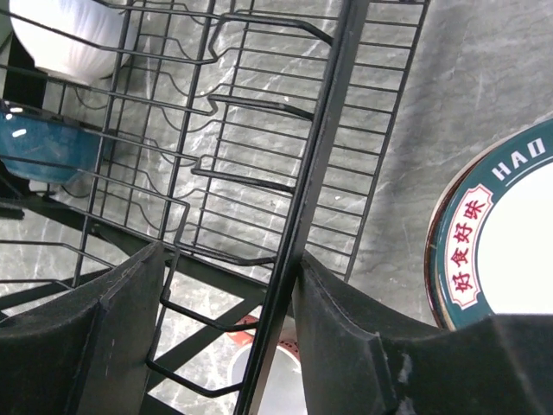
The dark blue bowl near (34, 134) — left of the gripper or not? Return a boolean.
true

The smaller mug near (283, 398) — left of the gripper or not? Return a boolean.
false

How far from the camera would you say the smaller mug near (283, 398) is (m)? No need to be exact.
approx. 0.36 m

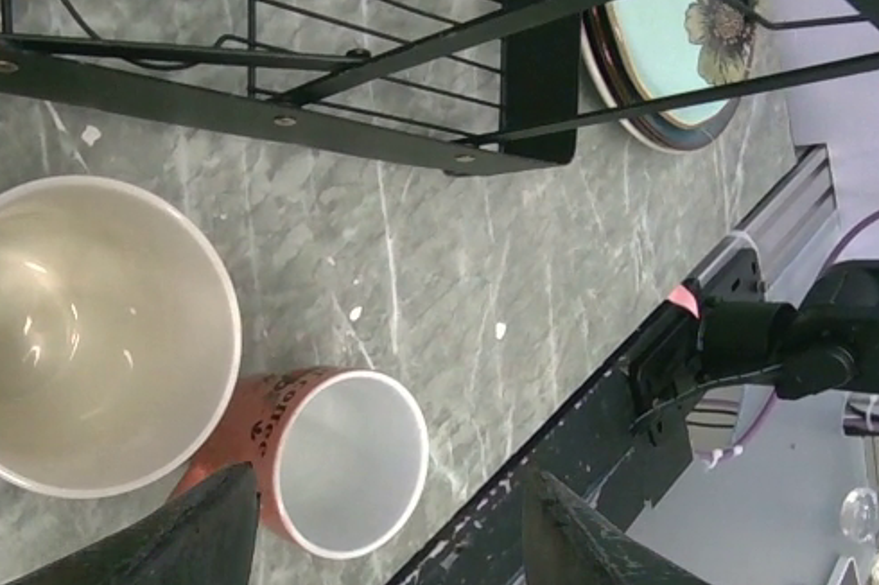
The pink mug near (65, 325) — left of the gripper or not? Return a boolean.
true

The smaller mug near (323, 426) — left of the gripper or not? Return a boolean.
true

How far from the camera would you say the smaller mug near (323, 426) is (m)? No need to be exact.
approx. 0.34 m

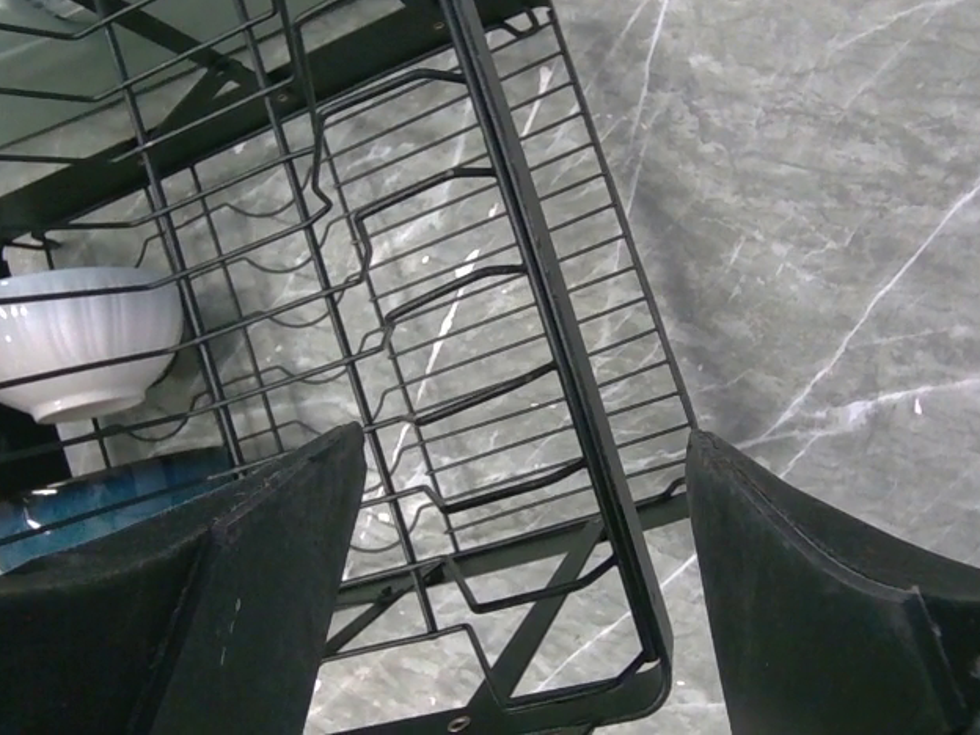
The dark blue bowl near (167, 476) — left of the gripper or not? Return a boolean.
true

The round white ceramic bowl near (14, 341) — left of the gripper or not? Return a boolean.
true

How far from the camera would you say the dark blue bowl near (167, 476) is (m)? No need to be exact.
approx. 0.37 m

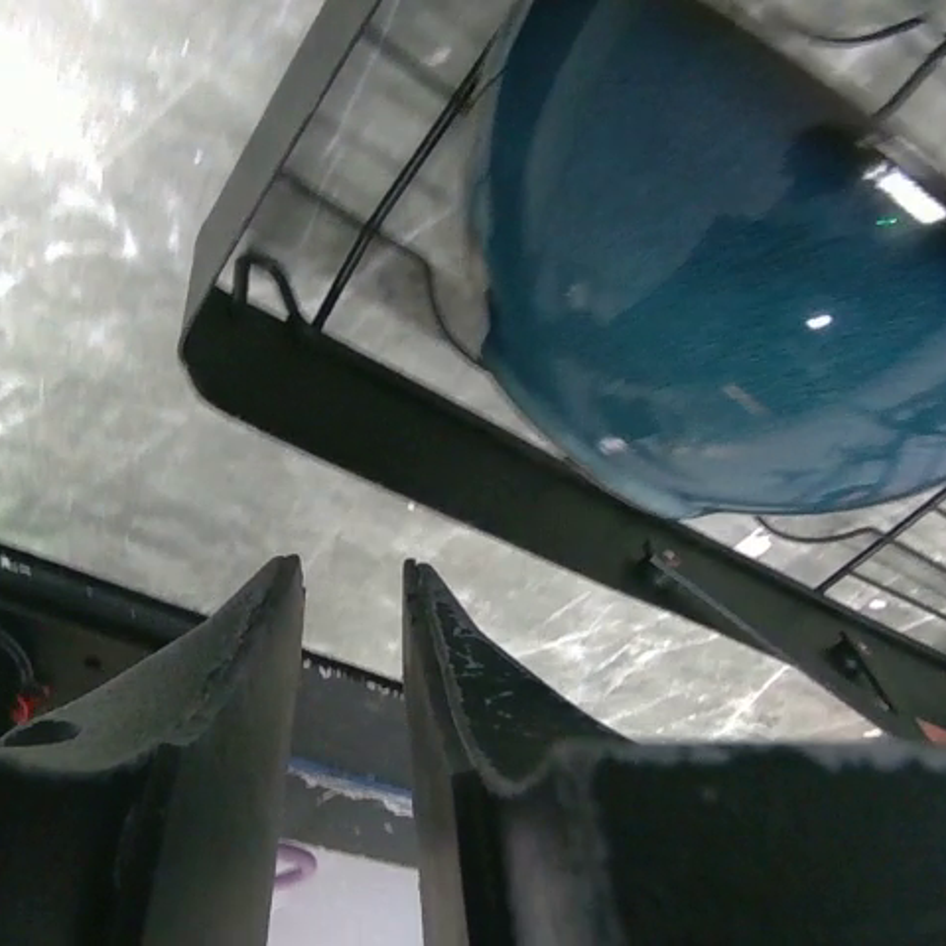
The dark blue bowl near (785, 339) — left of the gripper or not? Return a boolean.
false

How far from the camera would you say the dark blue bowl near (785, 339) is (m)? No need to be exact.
approx. 0.14 m

